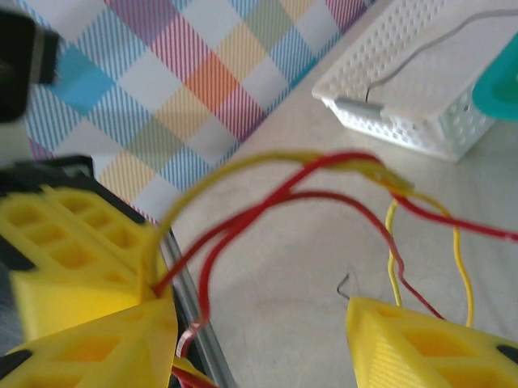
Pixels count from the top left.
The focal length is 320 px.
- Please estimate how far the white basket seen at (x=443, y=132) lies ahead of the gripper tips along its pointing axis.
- approx. 0.232 m
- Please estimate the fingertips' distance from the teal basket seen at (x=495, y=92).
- approx. 0.266 m
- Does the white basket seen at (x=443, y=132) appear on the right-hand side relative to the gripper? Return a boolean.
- true
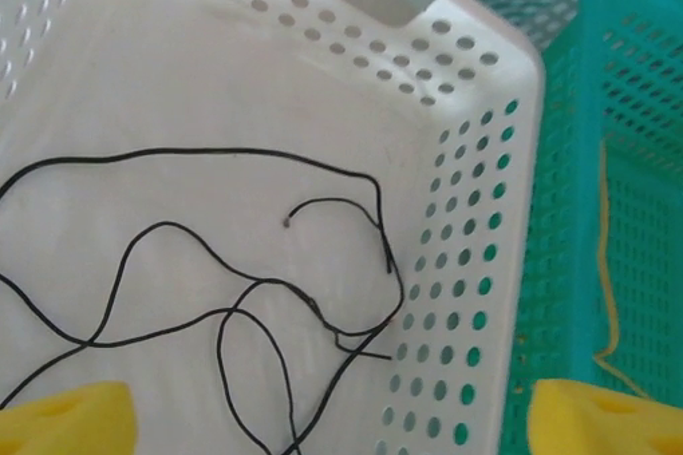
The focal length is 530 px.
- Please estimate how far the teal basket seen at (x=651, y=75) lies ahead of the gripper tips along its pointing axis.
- approx. 0.247 m
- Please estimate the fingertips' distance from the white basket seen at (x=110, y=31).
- approx. 0.208 m
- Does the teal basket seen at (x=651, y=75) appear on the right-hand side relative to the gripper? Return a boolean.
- true
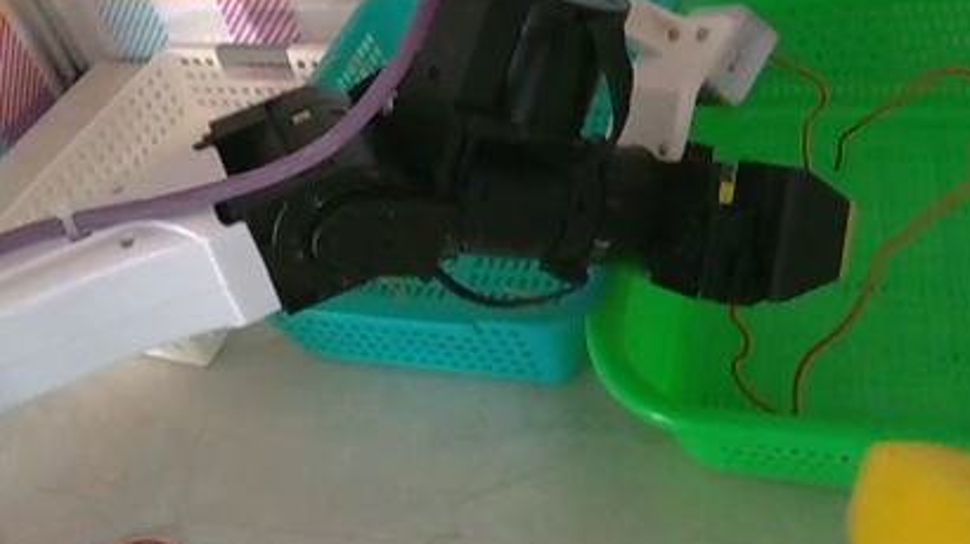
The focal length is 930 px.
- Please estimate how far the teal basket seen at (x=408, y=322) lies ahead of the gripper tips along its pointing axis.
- approx. 0.342 m
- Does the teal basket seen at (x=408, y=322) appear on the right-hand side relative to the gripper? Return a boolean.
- true
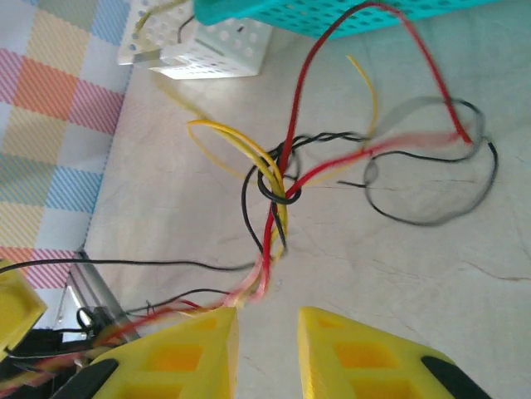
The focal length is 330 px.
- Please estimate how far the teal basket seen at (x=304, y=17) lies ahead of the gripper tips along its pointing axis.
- approx. 0.182 m
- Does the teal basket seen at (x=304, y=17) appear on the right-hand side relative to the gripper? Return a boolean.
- true
